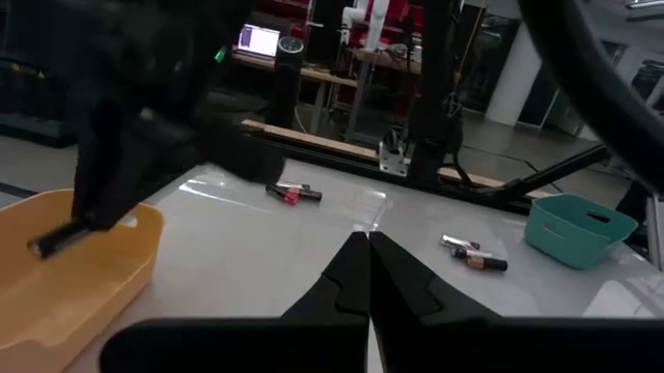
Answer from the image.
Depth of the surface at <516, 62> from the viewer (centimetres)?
465.7 centimetres.
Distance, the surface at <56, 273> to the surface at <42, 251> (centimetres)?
9.7 centimetres.
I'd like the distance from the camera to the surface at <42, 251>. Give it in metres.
0.192 metres.
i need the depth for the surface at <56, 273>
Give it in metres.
0.266 metres.
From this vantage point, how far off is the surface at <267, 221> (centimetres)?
40.6 centimetres.
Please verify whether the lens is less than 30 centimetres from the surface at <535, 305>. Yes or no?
No.
